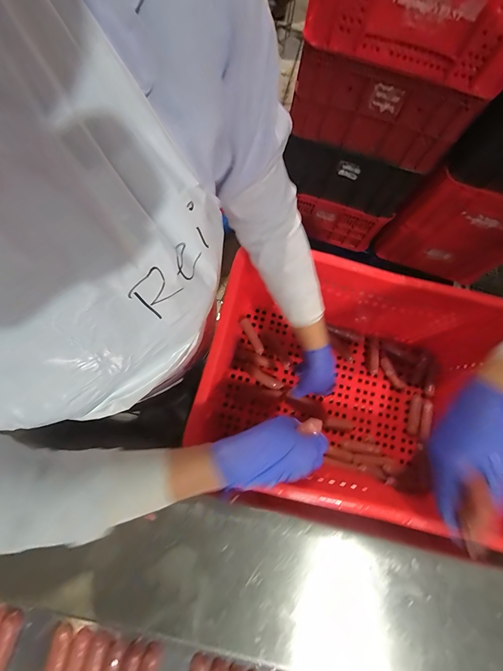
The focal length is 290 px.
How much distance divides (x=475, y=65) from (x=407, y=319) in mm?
687

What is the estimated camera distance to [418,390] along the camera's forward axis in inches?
26.83

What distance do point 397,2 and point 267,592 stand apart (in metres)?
1.15

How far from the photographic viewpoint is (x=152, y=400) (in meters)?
1.13

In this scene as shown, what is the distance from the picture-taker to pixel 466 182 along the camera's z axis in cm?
97.8

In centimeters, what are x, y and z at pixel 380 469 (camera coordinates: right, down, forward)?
(26.7, 27.7, 60.2)

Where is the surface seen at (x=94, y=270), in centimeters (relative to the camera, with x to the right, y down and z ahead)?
(-8.5, -3.5, 15.7)

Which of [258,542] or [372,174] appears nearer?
[258,542]

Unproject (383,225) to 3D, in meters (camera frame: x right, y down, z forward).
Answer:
(0.579, -0.482, 1.274)

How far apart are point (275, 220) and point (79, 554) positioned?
0.49 meters

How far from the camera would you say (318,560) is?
39.6 cm

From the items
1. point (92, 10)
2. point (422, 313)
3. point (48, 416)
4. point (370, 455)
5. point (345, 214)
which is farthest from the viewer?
point (345, 214)

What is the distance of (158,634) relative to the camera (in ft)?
1.15

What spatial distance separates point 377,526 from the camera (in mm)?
398

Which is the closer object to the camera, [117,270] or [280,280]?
[117,270]

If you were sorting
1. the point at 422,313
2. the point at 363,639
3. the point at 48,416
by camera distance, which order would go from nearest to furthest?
the point at 48,416 → the point at 363,639 → the point at 422,313

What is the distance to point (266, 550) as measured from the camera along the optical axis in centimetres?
38.7

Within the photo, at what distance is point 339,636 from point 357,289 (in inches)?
19.25

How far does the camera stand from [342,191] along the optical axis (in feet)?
3.74

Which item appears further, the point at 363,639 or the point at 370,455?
the point at 370,455

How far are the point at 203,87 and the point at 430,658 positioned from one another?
0.64 m

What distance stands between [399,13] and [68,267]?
3.174ft

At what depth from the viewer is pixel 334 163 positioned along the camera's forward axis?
105.5 cm
